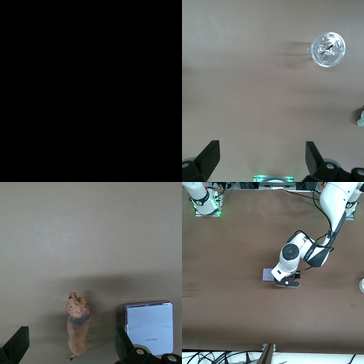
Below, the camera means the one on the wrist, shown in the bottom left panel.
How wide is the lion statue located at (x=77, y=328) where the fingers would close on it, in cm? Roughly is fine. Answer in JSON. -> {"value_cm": 3}
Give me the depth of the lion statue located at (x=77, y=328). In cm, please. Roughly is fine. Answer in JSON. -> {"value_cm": 19}
